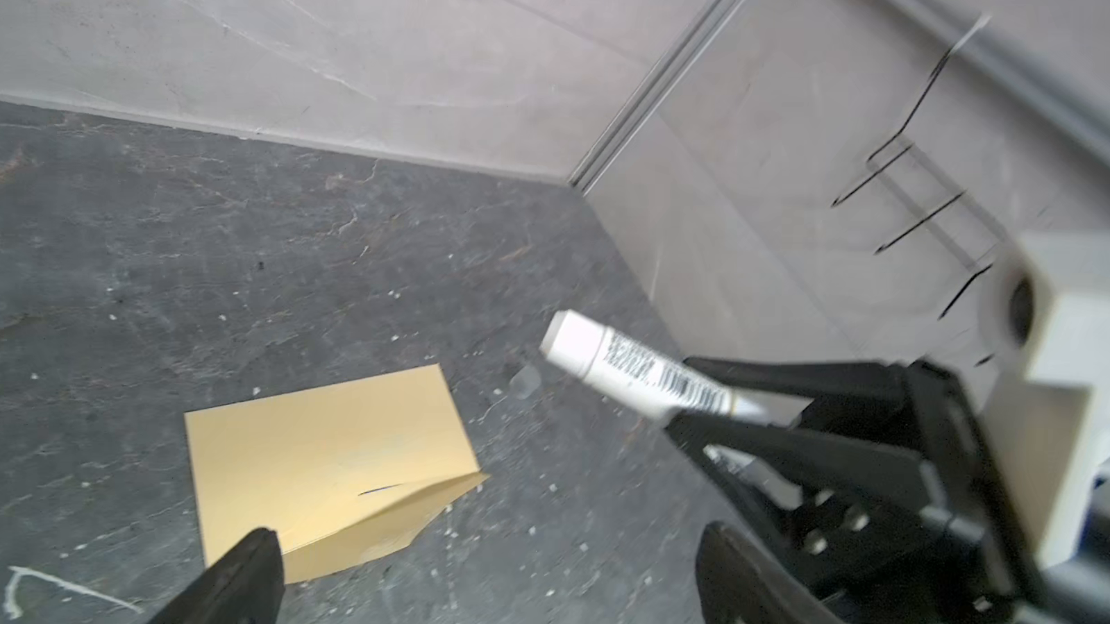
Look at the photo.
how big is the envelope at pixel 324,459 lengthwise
22.2 cm.
